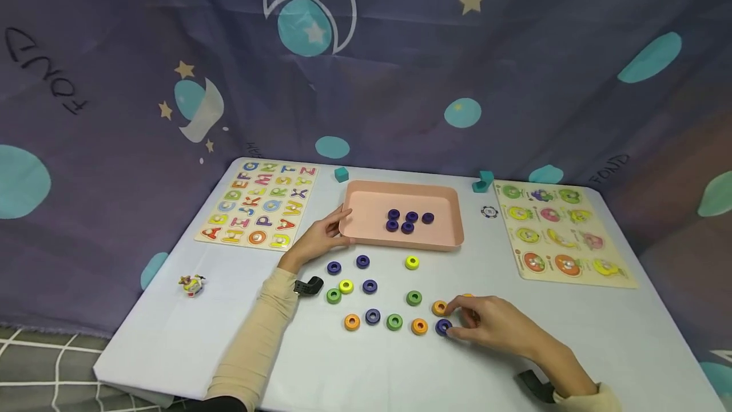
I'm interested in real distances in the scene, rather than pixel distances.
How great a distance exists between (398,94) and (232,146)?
0.473m

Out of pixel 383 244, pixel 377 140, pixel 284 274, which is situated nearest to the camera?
pixel 284 274

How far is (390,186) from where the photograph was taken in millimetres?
692

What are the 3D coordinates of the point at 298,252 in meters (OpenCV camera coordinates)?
(-0.113, 0.098, 0.510)

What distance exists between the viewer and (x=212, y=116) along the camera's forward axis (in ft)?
2.090

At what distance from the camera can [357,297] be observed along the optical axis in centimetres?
52.3

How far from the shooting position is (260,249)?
0.589 m

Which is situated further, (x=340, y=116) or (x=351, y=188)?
(x=351, y=188)

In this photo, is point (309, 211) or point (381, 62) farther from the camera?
point (309, 211)

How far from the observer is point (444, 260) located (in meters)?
0.571

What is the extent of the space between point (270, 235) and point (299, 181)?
0.621 feet

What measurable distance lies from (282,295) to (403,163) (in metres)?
0.482

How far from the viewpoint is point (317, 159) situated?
0.756m

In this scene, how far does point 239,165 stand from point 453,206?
23.28 inches

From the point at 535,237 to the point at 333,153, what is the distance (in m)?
0.535

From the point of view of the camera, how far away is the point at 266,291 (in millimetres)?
462

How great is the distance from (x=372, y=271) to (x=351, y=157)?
1.165ft

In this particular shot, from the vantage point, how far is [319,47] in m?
0.494

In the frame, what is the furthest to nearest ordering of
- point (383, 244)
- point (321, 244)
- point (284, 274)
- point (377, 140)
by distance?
point (377, 140) → point (383, 244) → point (321, 244) → point (284, 274)

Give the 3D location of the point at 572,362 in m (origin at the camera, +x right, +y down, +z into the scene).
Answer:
(0.287, 0.232, 0.358)

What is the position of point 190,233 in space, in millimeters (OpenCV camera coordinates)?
(-384, 70, 614)

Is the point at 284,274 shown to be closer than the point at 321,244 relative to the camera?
Yes

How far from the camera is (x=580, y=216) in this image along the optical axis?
2.089 feet
